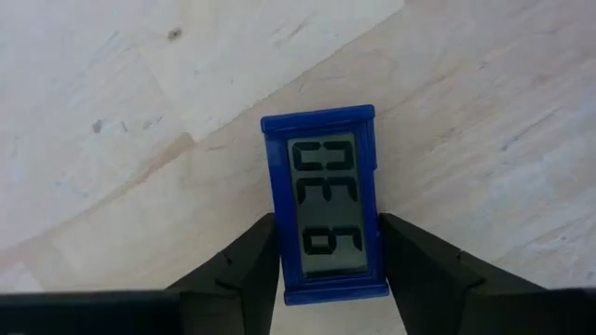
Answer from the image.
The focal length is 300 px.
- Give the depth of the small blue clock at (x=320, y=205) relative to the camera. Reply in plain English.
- Around 9.6 cm.
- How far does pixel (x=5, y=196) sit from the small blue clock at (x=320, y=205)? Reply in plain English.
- roughly 13.4 cm
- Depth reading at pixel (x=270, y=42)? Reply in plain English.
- I'd say 10.8 cm.
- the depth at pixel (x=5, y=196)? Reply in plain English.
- Depth: 12.5 cm.
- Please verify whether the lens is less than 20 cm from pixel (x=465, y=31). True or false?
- true
